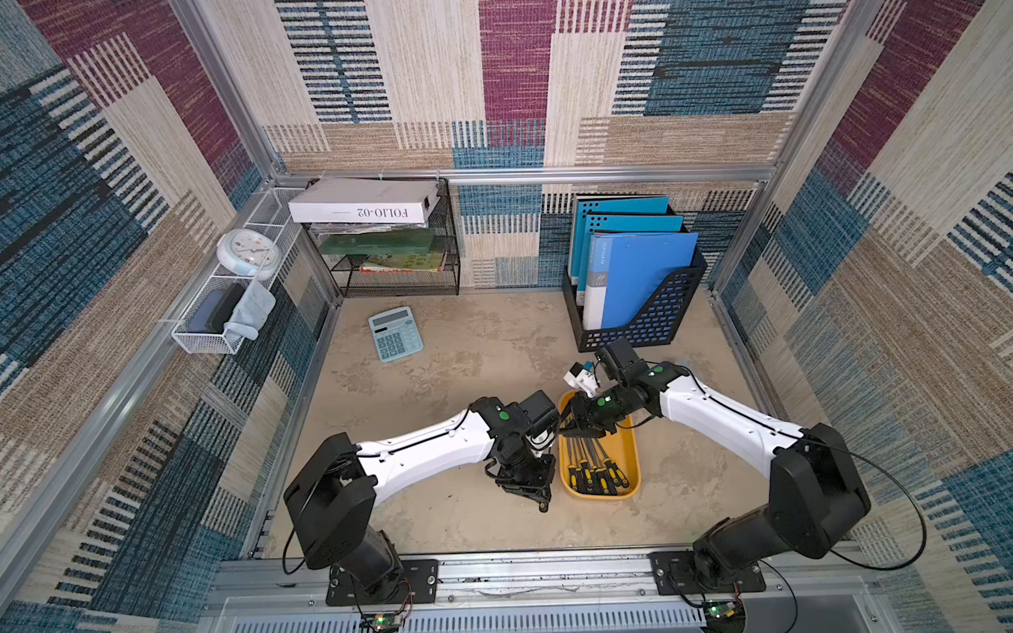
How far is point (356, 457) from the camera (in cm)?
45.8
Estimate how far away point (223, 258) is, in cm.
72.8
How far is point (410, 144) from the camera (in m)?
0.910
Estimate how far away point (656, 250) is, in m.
0.929
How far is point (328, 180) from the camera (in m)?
0.926
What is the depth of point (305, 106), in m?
0.840
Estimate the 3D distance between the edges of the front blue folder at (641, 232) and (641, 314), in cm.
19.9
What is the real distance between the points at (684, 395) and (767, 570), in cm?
46.6
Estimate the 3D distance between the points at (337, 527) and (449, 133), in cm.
79.8
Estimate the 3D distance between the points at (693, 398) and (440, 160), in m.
0.755
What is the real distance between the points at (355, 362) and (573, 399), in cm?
62.0
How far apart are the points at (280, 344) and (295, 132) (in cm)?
49.2
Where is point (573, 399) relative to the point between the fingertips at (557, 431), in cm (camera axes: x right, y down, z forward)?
2.5, -7.2, -4.1
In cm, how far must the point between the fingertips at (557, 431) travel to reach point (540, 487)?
15.9
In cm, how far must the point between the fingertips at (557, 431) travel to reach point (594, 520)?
20.4
